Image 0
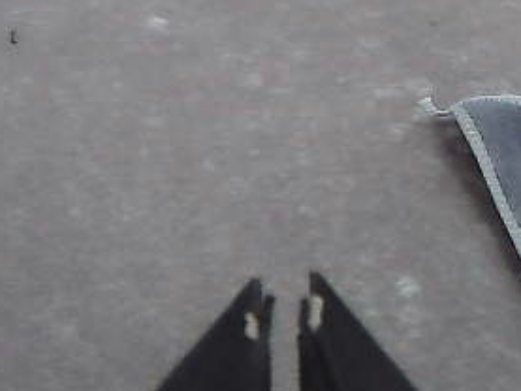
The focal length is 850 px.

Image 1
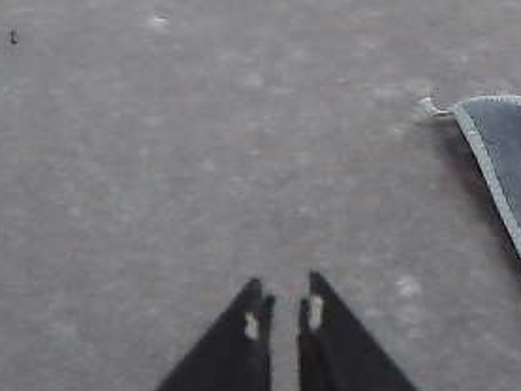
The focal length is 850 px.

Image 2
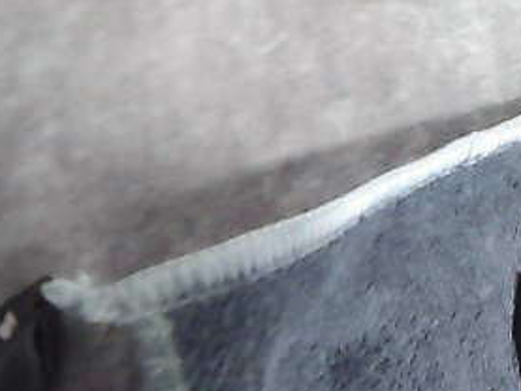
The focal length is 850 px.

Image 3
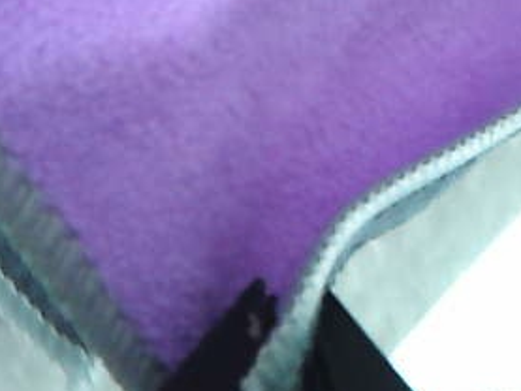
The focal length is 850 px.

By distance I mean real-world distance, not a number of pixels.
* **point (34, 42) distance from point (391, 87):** 72 millimeters.
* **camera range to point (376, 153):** 160 millimeters.
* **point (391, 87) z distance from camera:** 169 millimeters.
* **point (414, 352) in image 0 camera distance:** 290 millimeters.
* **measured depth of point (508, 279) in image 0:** 321 millimeters.
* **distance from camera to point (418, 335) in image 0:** 297 millimeters.
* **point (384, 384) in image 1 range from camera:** 96 millimeters.
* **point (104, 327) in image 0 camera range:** 293 millimeters.
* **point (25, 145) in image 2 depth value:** 132 millimeters.
